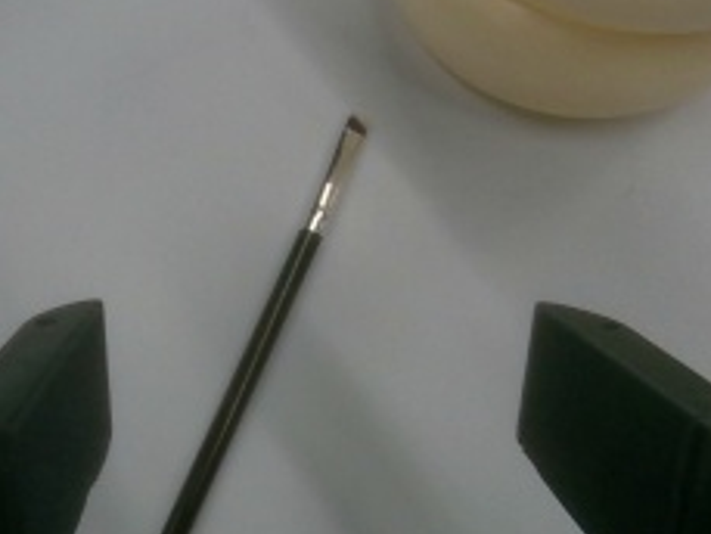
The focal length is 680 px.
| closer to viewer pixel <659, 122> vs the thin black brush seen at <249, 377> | thin black brush seen at <249, 377> |
